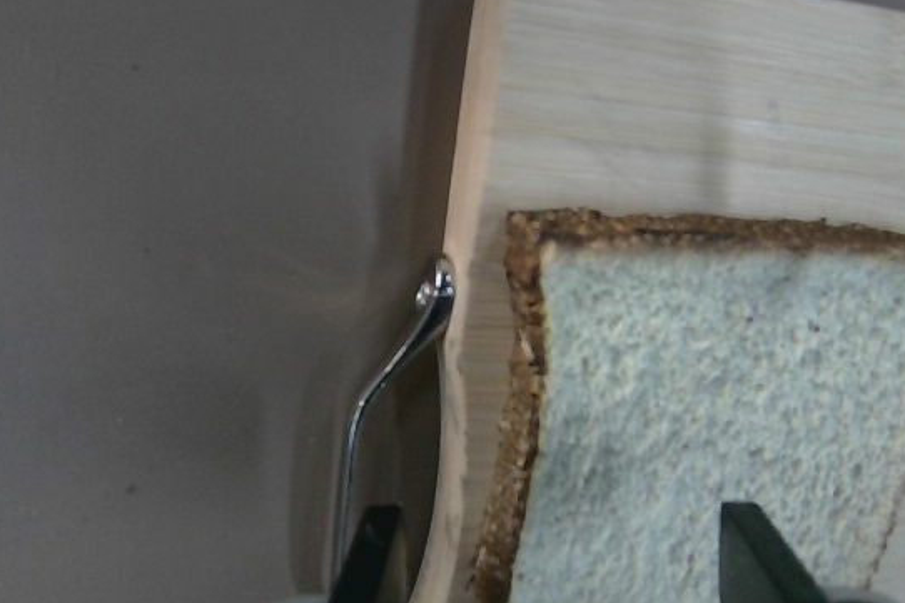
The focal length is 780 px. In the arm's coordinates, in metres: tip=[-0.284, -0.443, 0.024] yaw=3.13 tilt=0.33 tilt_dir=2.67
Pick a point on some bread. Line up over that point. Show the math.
Bread: at (705, 361)
Where the gripper would land: (559, 540)
Error right in the picture ≈ 0.032 m
Error up in the picture ≈ 0.035 m
Picture right, in the arm's axes = (cos(yaw), sin(yaw)) = (cos(3.13), sin(3.13)) = (-1.000, 0.012)
Picture up, in the arm's axes = (-sin(yaw), cos(yaw)) = (-0.012, -1.000)
Move = error right × picture right + error up × picture up = 0.032 × (-1.000, 0.012) + 0.035 × (-0.012, -1.000) = (-0.032, -0.035) m
Goal = tip + move = (-0.284, -0.443) + (-0.032, -0.035) = (-0.316, -0.478) m
Length of the move = √((-0.032)² + (-0.035)²) = 0.047 m
Lined up to begin with (within 0.02 m)? 0.047 ≥ 0.02, so no
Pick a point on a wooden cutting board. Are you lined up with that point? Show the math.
Wooden cutting board: at (635, 86)
Where the gripper would land: (559, 540)
Error right in the picture ≈ 0.020 m
Error up in the picture ≈ 0.090 m
Picture right, in the arm's axes = (cos(yaw), sin(yaw)) = (cos(3.13), sin(3.13)) = (-1.000, 0.012)
Picture up, in the arm's axes = (-sin(yaw), cos(yaw)) = (-0.012, -1.000)
Move = error right × picture right + error up × picture up = 0.020 × (-1.000, 0.012) + 0.090 × (-0.012, -1.000) = (-0.021, -0.090) m
Goal = tip + move = (-0.284, -0.443) + (-0.021, -0.090) = (-0.305, -0.533) m
Length of the move = √((-0.021)² + (-0.090)²) = 0.092 m
Lined up (within 0.02 m)? 0.092 ≥ 0.02, so no
